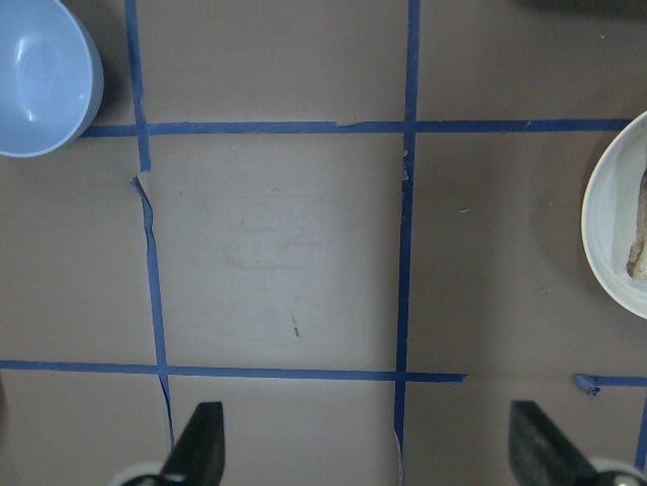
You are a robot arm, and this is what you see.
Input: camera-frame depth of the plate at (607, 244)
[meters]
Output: 0.413
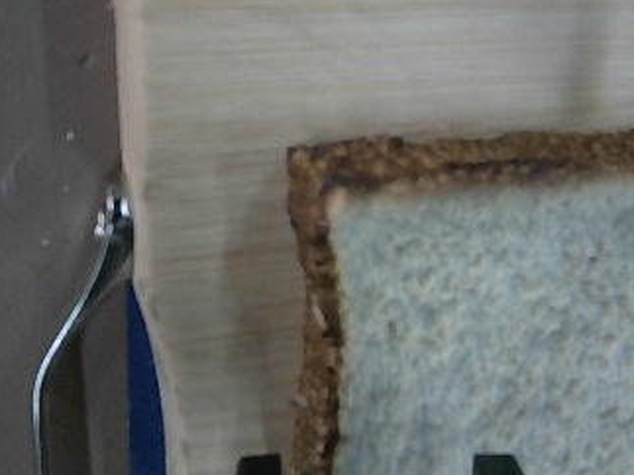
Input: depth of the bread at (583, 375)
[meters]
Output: 0.164
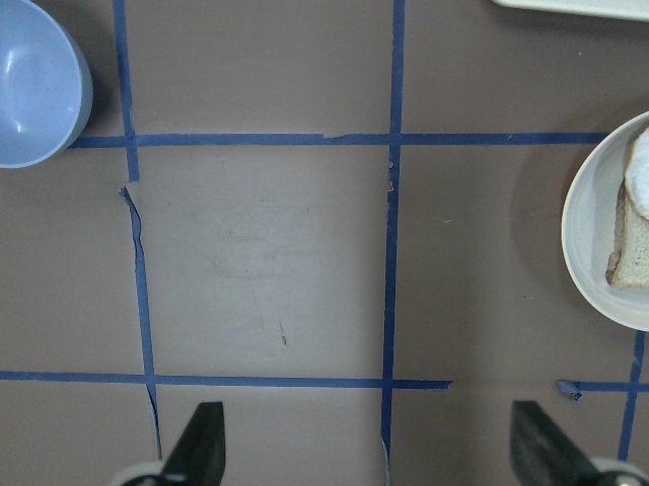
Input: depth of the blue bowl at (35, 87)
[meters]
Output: 0.414
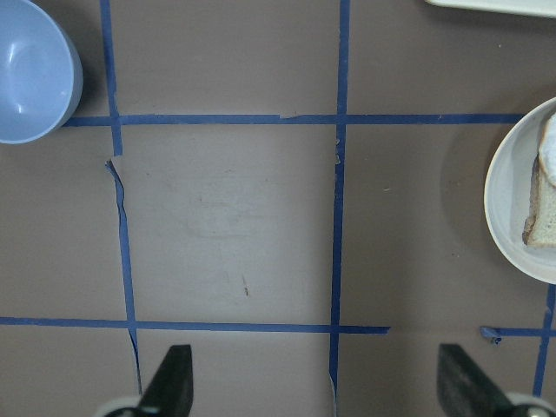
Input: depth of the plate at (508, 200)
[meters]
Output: 0.423
